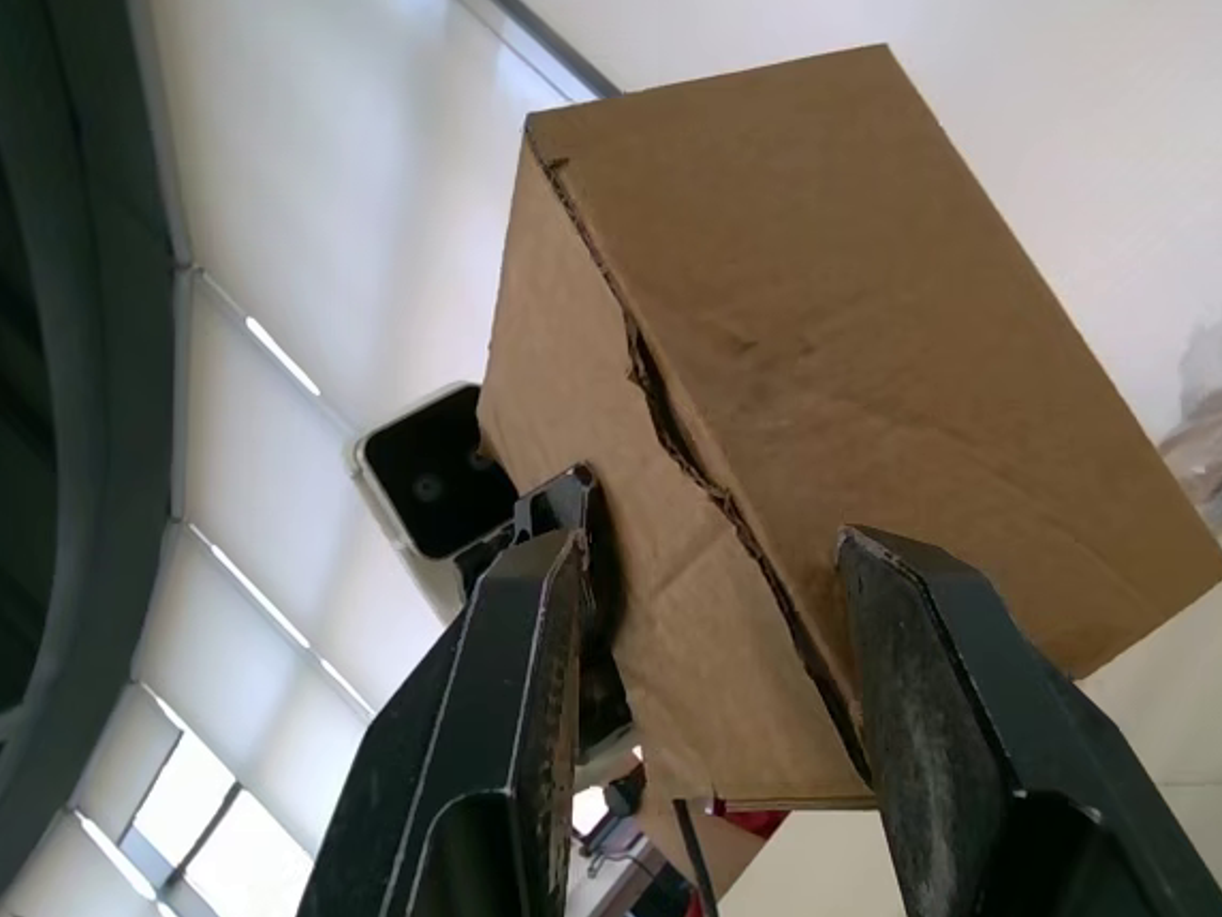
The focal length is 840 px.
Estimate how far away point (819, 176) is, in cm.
12.8
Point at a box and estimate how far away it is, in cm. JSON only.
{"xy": [872, 358], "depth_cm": 11.8}
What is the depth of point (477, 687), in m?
0.068
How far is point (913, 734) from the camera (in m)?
0.076
